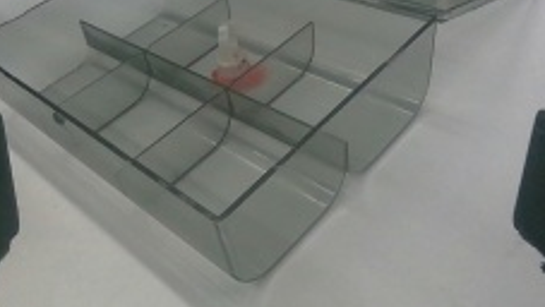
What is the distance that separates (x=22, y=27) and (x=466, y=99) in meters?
0.219

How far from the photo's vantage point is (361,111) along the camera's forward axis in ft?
0.612

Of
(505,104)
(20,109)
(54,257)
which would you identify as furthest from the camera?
(20,109)

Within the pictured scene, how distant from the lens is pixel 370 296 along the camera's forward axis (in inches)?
6.87

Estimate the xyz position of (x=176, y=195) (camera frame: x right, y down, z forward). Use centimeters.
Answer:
(-2.9, 1.3, 15.5)

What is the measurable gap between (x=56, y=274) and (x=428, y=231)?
0.453ft

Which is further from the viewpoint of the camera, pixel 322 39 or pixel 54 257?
pixel 322 39

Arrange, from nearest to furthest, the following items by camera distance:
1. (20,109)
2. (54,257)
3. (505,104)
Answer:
(54,257), (505,104), (20,109)

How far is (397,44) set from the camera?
0.222m

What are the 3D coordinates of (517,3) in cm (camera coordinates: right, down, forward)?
(12.9, -7.9, 28.4)

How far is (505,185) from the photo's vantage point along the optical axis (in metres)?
0.200

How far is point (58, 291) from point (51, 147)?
3.38 inches

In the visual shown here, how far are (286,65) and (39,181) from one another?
127 millimetres

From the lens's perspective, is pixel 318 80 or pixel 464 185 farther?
pixel 318 80

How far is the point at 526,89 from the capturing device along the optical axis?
23.6 cm

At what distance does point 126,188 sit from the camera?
0.665ft

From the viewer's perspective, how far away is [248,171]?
0.219 m

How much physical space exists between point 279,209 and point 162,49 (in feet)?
0.421

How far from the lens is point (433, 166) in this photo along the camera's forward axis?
211mm

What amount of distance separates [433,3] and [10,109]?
0.240 metres

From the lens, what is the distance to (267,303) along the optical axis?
0.580 feet

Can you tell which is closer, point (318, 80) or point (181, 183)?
point (181, 183)

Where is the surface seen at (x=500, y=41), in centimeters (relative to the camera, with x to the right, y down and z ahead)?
(11.0, -5.5, 26.2)
